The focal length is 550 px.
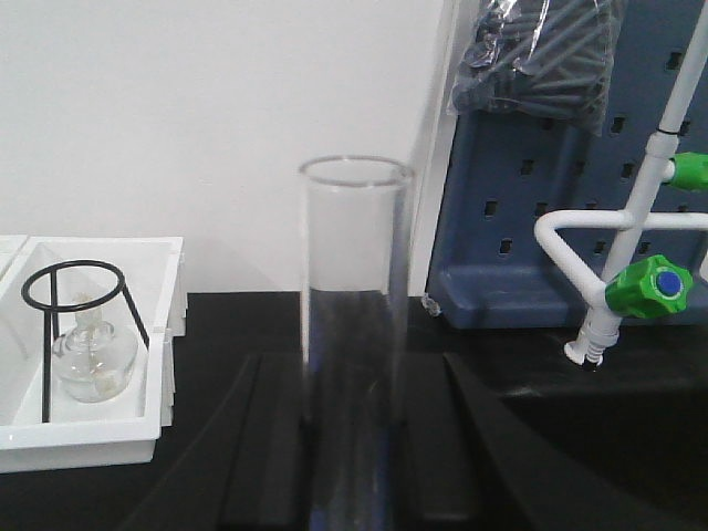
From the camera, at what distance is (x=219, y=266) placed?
2.318 feet

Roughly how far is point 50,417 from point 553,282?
60.0cm

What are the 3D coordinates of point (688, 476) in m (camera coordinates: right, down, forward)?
(0.348, 0.235, 0.577)

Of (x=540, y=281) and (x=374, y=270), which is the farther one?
(x=540, y=281)

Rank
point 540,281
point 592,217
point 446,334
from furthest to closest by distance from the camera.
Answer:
point 540,281
point 446,334
point 592,217

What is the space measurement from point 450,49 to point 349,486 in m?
0.592

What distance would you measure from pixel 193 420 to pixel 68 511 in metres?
0.123

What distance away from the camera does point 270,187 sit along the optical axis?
666mm

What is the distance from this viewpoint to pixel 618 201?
725 millimetres

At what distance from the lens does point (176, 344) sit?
62.0 centimetres

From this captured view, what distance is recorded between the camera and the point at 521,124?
64.4 centimetres

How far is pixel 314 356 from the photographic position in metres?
0.093

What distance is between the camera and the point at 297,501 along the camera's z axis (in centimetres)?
7.7

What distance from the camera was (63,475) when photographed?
1.521ft

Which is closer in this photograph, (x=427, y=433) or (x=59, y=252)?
(x=427, y=433)

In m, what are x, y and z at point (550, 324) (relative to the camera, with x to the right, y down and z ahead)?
(0.248, 0.094, 0.696)

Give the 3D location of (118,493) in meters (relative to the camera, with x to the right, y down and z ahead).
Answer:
(-0.193, 0.200, 0.455)

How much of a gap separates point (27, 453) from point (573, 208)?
652 millimetres

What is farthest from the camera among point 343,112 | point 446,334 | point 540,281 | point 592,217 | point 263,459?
point 540,281

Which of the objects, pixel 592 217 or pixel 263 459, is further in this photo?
pixel 592 217

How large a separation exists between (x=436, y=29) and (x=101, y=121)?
380mm

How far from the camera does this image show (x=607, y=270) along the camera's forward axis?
2.018 feet

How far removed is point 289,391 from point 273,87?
0.558 m
